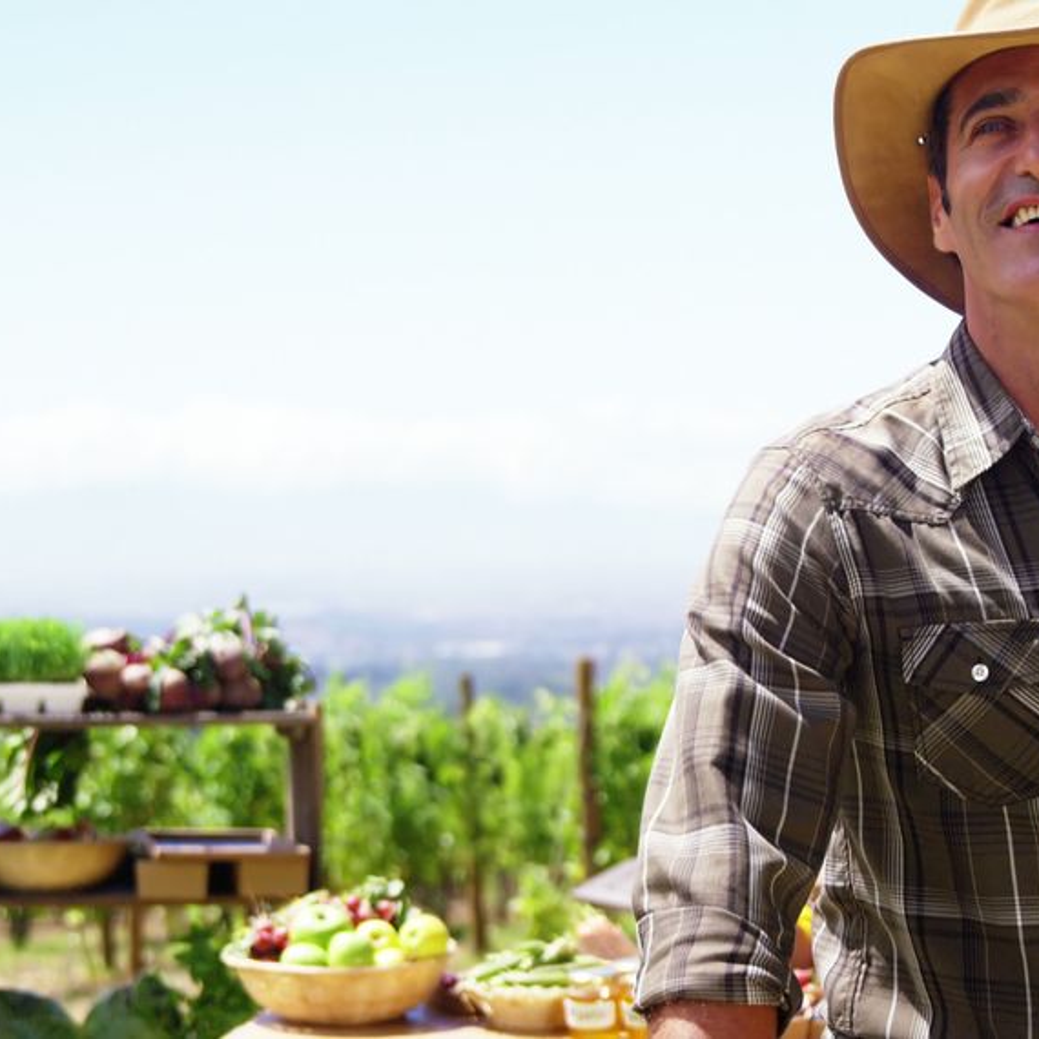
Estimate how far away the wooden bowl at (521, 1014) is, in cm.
373.4
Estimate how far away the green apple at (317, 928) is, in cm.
392.4
